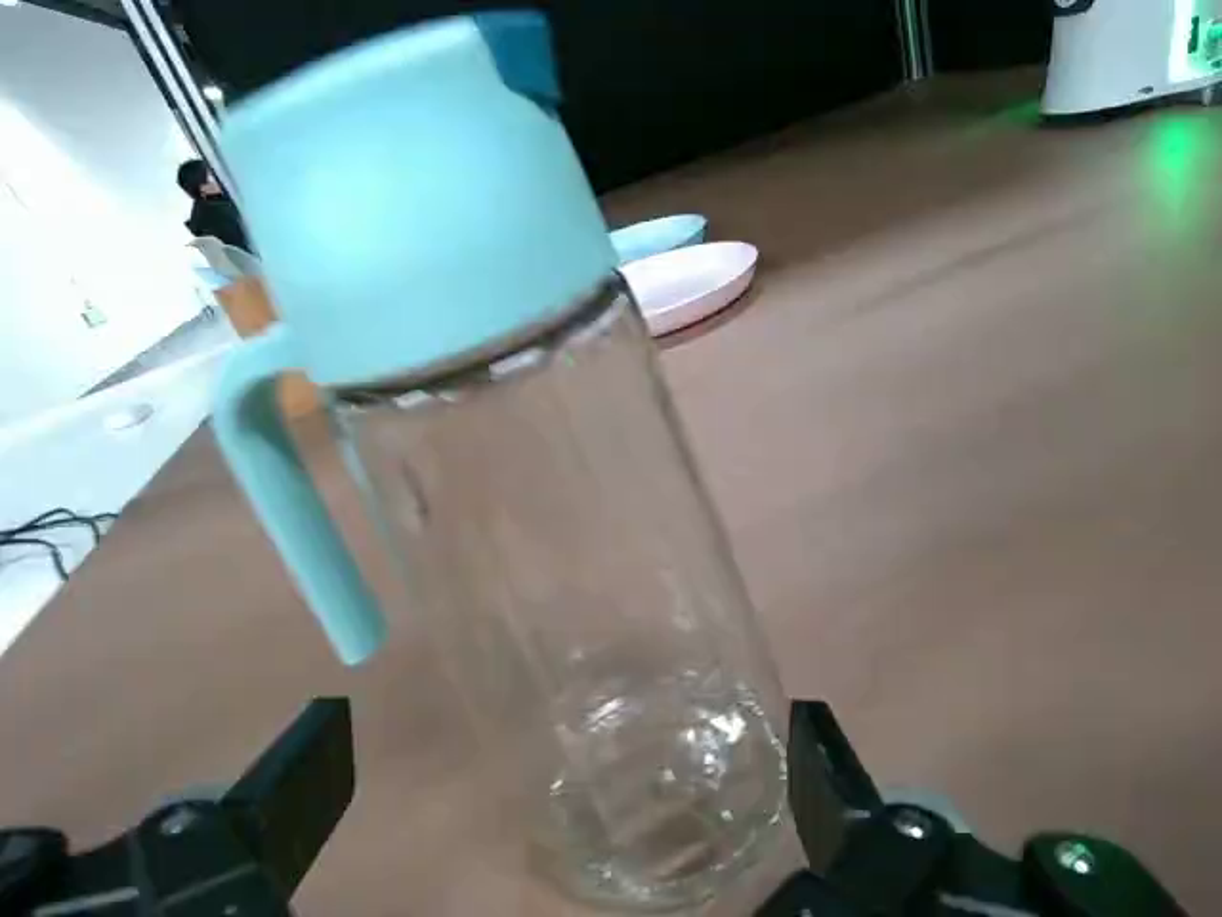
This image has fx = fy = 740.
How wide is the lid, so I know how far to open the claw? Roughly is fine. Don't use digits.
six centimetres

Calculate the distance from the jar at x=571, y=631 to the lid at x=413, y=191. Roughly is fine. Don't use digits.
nine centimetres

